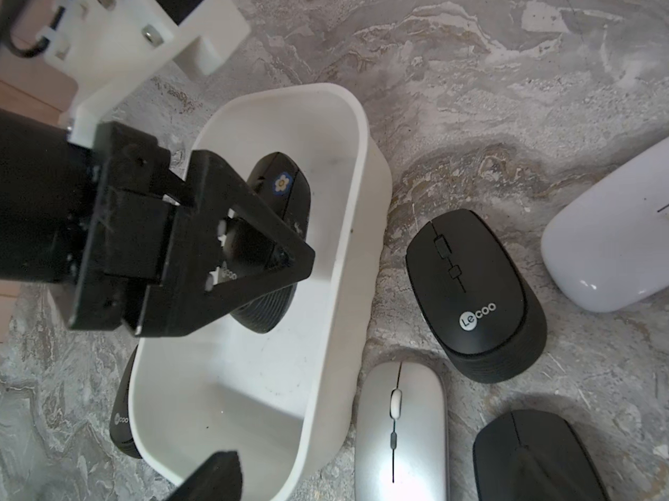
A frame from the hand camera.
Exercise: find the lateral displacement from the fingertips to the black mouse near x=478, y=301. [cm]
right 5.2

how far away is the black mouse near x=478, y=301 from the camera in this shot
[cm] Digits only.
19.0

